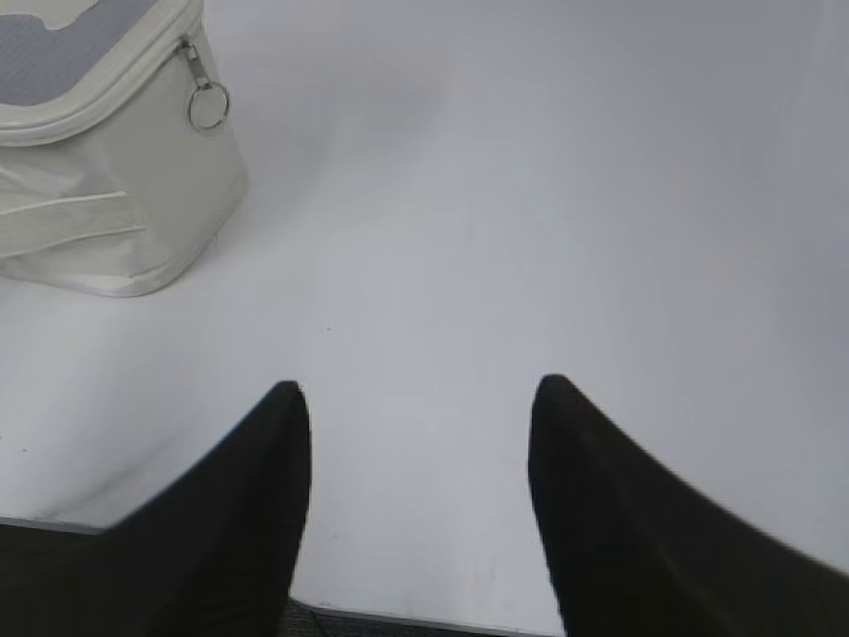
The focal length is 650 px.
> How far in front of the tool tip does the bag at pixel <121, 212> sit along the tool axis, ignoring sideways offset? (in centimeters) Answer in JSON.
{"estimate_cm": 24.3}
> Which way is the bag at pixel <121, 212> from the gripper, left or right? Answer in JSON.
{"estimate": "left"}
